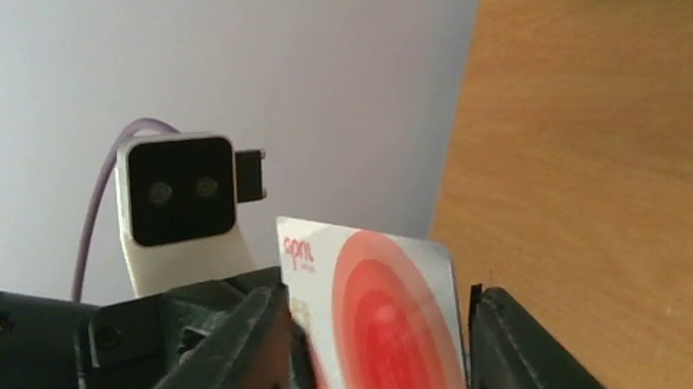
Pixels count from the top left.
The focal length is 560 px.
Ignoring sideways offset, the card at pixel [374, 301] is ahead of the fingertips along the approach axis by 2 centimetres.
